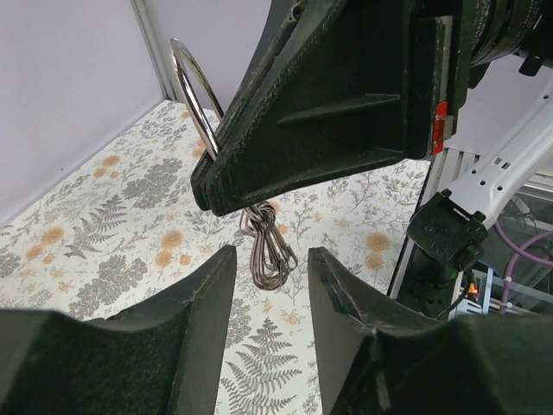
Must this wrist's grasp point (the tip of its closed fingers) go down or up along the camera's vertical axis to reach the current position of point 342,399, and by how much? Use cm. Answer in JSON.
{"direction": "down", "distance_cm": 2.3}

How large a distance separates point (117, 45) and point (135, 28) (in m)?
0.070

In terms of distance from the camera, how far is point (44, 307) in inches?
20.70

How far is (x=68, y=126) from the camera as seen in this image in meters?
0.740

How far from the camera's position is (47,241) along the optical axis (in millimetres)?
617

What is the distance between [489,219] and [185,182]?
53.8cm

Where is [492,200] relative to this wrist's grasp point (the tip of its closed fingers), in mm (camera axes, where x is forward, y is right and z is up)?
(232, 250, 32)

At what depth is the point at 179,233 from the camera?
1.987 ft

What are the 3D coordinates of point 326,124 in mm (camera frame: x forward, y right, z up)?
(124, 17, 32)

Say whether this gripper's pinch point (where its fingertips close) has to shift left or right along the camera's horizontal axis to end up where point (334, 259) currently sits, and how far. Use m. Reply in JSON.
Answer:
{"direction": "right", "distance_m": 0.025}

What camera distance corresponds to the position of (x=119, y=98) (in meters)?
0.832

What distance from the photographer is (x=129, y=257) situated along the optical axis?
22.78 inches

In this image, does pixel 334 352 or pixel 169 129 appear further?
pixel 169 129

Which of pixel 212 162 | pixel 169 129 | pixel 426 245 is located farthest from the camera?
pixel 169 129

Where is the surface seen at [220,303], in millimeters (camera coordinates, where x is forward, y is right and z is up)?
(106, -18, -29)

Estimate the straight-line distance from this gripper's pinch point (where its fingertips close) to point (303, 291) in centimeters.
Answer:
37.7

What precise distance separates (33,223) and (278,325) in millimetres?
530

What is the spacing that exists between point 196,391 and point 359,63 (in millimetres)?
119

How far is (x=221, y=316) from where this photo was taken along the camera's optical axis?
0.108 metres

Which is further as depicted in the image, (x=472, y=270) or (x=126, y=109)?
(x=126, y=109)

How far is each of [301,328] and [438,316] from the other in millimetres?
190

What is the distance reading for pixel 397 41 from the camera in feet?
0.375

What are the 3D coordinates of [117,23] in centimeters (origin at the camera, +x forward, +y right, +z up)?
(76.5, -37.2, 43.3)

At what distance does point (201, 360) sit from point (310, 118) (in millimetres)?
82

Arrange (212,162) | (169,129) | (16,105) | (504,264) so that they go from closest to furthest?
(212,162), (504,264), (16,105), (169,129)

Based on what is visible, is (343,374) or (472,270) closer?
(343,374)

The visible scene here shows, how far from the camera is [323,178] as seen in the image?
0.125 meters
